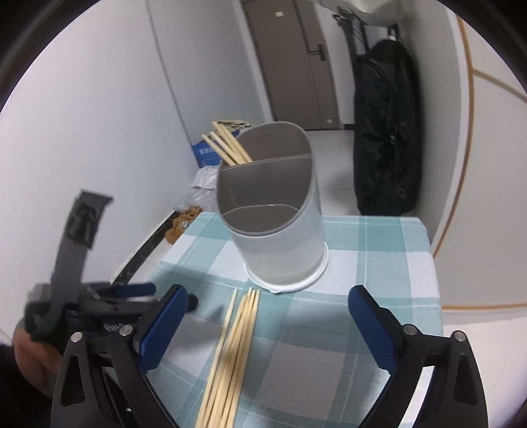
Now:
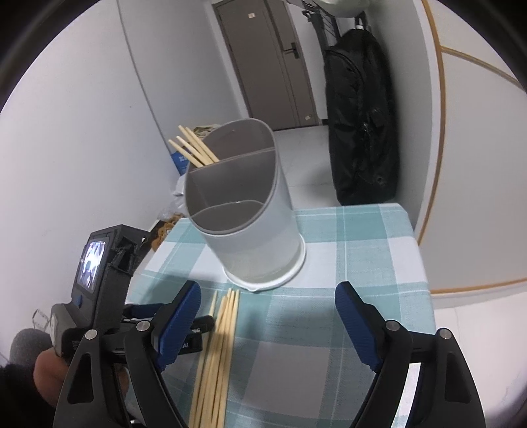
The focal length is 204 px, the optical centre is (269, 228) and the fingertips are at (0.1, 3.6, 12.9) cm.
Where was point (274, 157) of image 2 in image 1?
[310, 164]
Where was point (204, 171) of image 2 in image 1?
[237, 170]
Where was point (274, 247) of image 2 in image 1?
[301, 252]
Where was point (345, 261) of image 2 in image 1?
[365, 271]
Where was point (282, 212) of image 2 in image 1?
[313, 219]
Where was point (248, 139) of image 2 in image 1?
[284, 142]
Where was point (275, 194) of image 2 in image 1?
[310, 202]
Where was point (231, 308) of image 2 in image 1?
[251, 307]
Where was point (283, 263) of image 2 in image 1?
[307, 268]
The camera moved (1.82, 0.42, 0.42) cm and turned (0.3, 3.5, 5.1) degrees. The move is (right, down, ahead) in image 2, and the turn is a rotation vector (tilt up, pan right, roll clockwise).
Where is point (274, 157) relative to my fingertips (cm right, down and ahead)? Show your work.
Same point in image 1: (310, 164)
Lens distortion: too large to triangulate
Depth ≈ 19.2 cm
Right of the camera ≈ 0.5 cm
Down from the camera ≈ -7.0 cm
From the fingertips = (right, down, depth) − fingertips = (0.5, -7.0, 19.2) − (0.1, 3.6, 12.9) = (0.4, -10.6, 6.3) cm
Between the fingers? no
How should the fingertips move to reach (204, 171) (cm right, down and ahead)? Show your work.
Same point in image 1: (237, 170)
Lens distortion: too large to triangulate
Depth ≈ 21.7 cm
Right of the camera ≈ -7.4 cm
Down from the camera ≈ -6.5 cm
From the fingertips = (right, down, depth) − fingertips = (-7.4, -6.5, 21.7) − (0.1, 3.6, 12.9) = (-7.5, -10.1, 8.8) cm
Between the fingers? no
